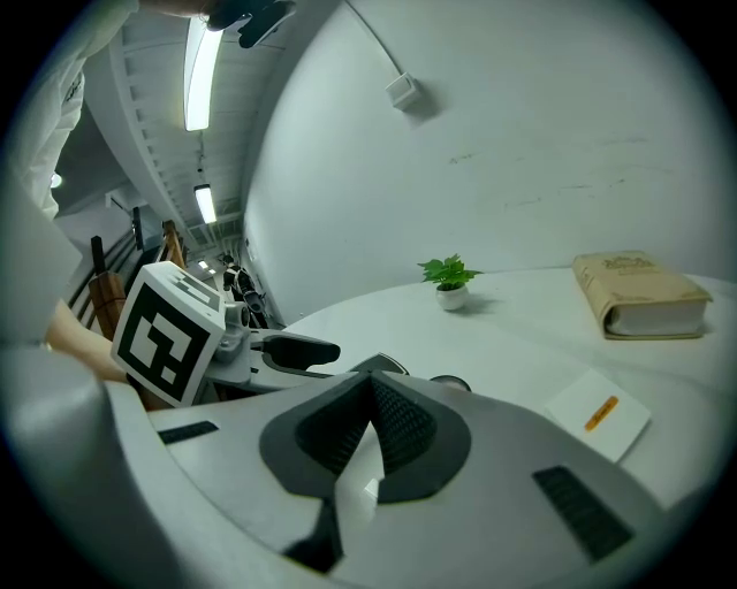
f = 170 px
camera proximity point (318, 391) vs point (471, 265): point (318, 391)
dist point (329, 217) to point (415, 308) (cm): 72.7
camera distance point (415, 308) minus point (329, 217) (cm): -49.1
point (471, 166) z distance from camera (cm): 36.5
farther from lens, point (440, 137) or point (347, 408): point (440, 137)
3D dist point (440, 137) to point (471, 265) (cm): 38.2
